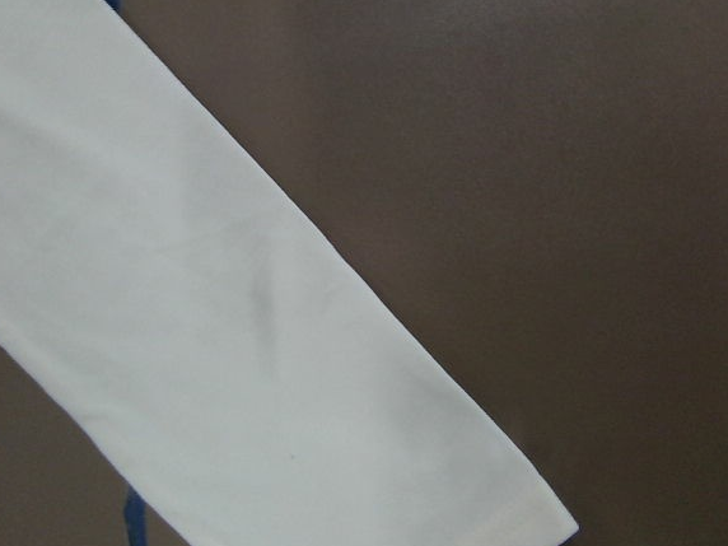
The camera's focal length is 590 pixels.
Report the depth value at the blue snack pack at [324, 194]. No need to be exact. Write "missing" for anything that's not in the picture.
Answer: missing
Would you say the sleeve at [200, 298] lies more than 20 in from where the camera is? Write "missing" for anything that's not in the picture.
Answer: No
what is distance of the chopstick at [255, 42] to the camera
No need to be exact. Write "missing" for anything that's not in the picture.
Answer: missing
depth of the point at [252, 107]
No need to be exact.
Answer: 9 in
